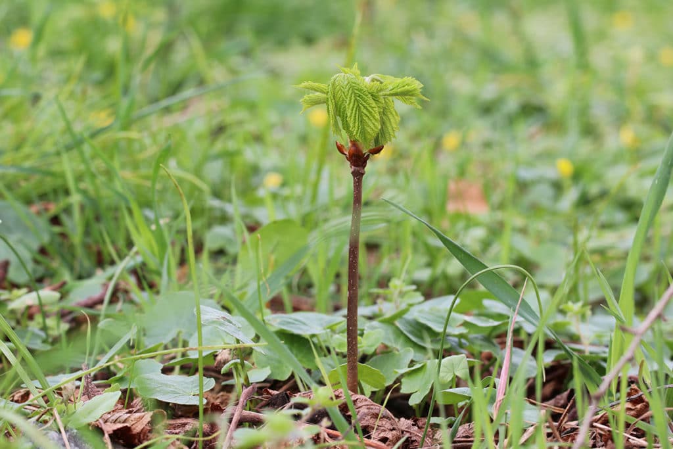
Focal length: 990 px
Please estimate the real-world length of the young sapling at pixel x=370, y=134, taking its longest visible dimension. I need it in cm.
About 15.2 centimeters.
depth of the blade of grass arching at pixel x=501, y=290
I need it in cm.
About 51.9 centimeters.
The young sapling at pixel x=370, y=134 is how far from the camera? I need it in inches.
About 18.2 inches.
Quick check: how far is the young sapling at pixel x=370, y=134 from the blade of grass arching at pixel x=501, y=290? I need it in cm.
About 11.9 centimeters.
